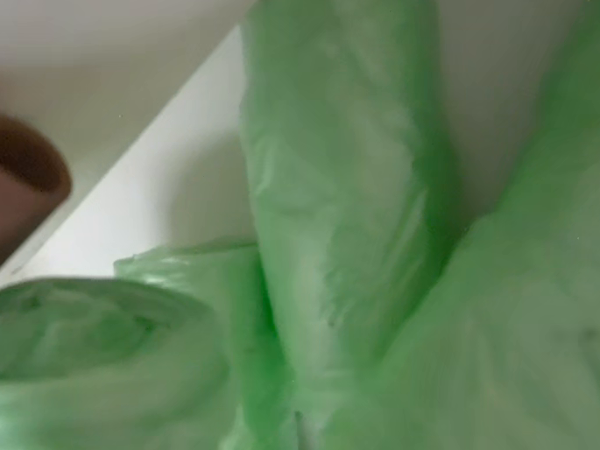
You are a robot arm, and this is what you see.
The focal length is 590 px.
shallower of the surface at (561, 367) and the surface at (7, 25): the surface at (7, 25)
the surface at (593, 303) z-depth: 4 inches
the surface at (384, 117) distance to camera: 4 inches
